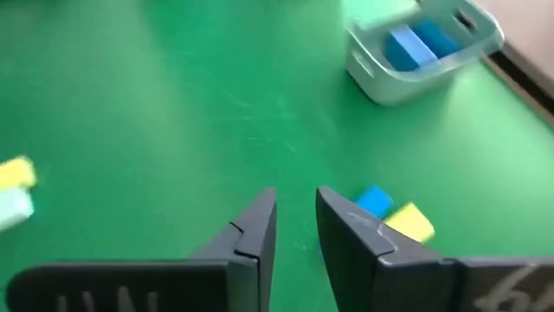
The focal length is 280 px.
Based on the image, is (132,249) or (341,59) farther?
(341,59)

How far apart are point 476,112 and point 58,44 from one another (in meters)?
0.527

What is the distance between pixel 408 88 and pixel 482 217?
0.143 metres

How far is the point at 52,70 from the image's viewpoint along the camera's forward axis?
1.129 ft

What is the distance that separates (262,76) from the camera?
341 millimetres

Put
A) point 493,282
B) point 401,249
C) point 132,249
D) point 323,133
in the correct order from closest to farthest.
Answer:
point 493,282
point 401,249
point 132,249
point 323,133

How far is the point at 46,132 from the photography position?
303 mm

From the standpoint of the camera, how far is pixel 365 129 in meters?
0.308

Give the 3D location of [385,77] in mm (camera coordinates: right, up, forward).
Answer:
(110, 75, 278)

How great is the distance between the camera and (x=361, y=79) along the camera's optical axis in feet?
1.034

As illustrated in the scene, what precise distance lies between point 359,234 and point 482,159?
0.302 m

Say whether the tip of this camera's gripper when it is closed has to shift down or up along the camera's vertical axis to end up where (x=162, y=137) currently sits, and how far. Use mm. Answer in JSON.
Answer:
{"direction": "up", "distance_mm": 36}

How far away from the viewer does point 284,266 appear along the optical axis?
0.244 m

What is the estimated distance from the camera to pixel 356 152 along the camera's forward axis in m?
0.295

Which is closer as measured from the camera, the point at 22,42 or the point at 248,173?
the point at 248,173

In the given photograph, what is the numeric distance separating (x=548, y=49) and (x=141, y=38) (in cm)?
55.3

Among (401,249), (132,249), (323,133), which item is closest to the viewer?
(401,249)

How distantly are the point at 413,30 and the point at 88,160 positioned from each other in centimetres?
40.6

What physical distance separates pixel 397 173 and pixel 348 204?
22.1 cm

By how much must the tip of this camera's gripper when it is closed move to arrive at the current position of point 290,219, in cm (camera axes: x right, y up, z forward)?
(0.4, -4.3, 15.3)

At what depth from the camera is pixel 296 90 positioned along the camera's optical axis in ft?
1.089

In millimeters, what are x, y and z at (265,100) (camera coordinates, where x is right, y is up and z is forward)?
(-11, 61, 325)

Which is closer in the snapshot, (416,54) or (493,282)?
(493,282)

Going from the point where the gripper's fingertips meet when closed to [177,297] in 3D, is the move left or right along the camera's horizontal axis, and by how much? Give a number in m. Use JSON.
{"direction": "left", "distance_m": 0.023}

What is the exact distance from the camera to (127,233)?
0.837ft

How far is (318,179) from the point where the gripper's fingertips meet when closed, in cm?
17.5

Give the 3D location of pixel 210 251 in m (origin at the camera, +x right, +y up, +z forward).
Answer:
(-0.014, -0.021, 0.061)
